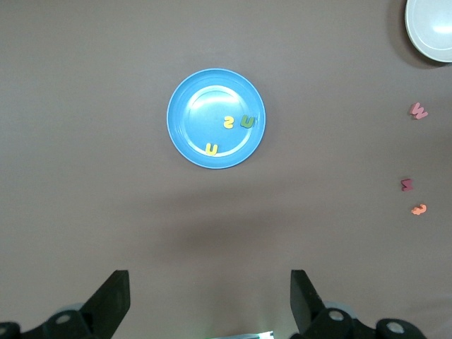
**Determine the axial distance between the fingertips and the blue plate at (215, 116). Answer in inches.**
approx. 16.3 inches

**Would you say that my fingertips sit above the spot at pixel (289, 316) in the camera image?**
yes

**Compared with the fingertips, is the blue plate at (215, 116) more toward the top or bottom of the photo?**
top

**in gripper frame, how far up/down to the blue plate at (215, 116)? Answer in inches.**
up: 5.6 inches

